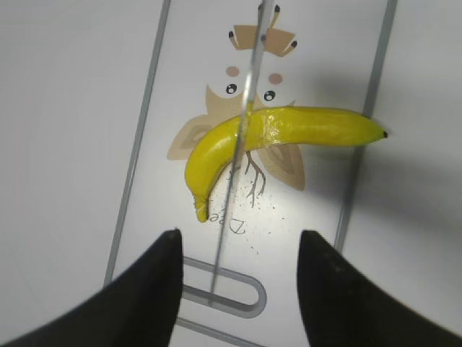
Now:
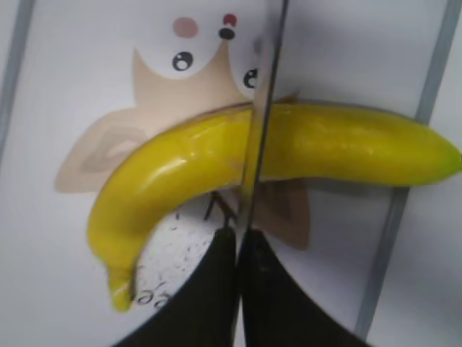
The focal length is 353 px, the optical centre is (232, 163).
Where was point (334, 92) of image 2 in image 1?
[313, 99]
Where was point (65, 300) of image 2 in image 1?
[170, 221]
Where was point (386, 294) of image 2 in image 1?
[354, 218]
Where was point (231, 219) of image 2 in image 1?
[259, 173]
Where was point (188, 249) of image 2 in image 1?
[236, 190]
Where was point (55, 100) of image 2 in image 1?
[168, 112]
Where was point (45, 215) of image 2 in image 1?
[162, 173]
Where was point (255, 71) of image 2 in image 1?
[270, 91]
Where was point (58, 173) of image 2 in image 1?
[168, 150]
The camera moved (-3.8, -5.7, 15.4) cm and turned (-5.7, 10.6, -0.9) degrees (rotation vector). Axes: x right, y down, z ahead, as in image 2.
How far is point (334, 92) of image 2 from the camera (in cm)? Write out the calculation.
Same point in image 1: (313, 99)
Lens distortion: small
Corrected for the turn = (313, 99) rotated by (5.7, -10.6, 0.9) degrees = (249, 65)
Parallax in x = 249 - 334 = -85 px
Pixels from centre = 249 - 232 = 17 px
Depth = (focal length * move right - pixels from centre * move ahead) / parallax = (353 * (-3.8) - 17 * 15.4) / (-85) = (-1341.4 - 261.8) / (-85) = -1603.2 / (-85) = 18.9 cm
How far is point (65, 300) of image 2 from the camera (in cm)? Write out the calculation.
Same point in image 1: (170, 221)
Lens distortion: small
Corrected for the turn = (170, 221) rotated by (5.7, -10.6, 0.9) degrees = (100, 186)
Parallax in y = 186 - 300 = -114 px
Pixels from centre = 186 - 163 = 23 px
Depth = (focal length * move down - pixels from centre * move ahead) / parallax = (353 * (-5.7) - 23 * 15.4) / (-114) = (-2012.1 - 354.2) / (-114) = -2366.3 / (-114) = 20.8 cm
